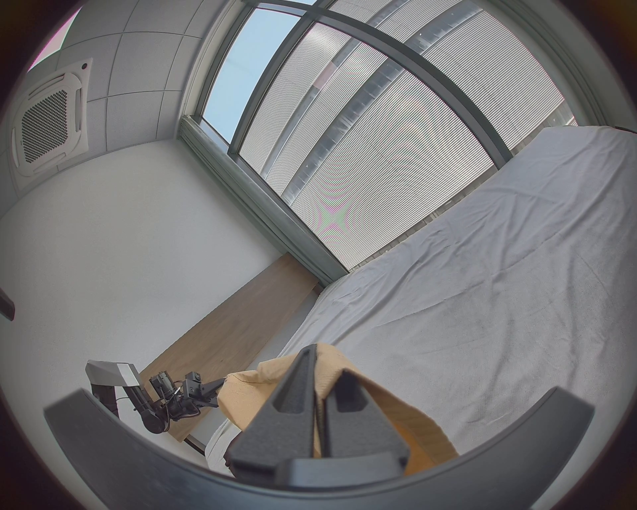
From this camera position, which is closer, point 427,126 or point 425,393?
point 425,393

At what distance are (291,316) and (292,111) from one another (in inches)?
60.66

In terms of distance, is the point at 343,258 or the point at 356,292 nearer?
the point at 356,292

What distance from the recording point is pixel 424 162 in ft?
2.847

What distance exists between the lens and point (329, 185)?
1213 millimetres

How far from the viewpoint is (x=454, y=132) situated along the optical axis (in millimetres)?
705

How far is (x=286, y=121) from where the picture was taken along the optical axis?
111.7 centimetres

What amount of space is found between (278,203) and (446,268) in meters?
1.340

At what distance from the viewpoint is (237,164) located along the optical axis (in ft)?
4.686

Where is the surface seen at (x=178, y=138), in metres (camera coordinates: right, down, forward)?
(-1.687, -1.409, 1.462)

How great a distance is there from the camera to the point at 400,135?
86.0cm

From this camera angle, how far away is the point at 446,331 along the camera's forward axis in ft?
1.025

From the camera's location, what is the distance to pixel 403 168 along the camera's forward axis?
94.2 centimetres

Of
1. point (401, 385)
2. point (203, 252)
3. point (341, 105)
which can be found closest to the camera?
point (401, 385)

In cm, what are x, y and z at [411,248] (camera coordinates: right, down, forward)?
(48.9, -3.7, 82.6)

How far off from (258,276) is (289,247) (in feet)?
1.215

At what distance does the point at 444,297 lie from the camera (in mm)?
396

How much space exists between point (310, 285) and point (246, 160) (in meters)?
1.339

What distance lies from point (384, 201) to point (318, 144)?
0.621 meters

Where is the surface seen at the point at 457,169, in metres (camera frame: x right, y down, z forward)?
(0.840, -0.515, 0.789)

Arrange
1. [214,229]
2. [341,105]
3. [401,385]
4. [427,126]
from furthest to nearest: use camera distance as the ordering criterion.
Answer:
[214,229]
[341,105]
[427,126]
[401,385]

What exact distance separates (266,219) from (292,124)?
80.4cm

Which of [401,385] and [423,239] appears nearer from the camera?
[401,385]
